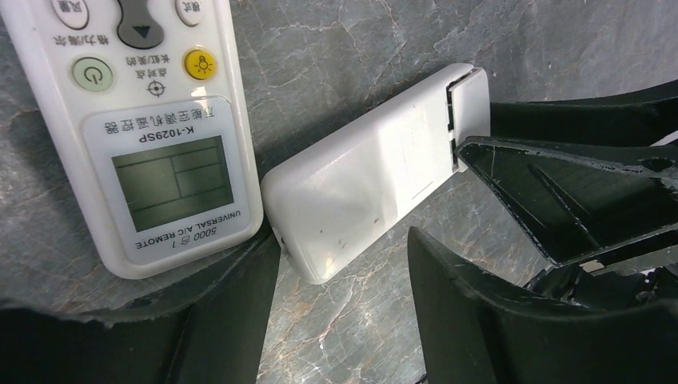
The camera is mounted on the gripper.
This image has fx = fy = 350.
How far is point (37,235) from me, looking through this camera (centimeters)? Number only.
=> 10.2
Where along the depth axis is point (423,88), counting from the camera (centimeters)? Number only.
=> 16.1
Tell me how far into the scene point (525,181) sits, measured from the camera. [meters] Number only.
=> 0.174
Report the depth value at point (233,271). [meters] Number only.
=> 0.096
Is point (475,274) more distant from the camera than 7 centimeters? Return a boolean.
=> true
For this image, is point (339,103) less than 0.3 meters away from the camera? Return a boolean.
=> true
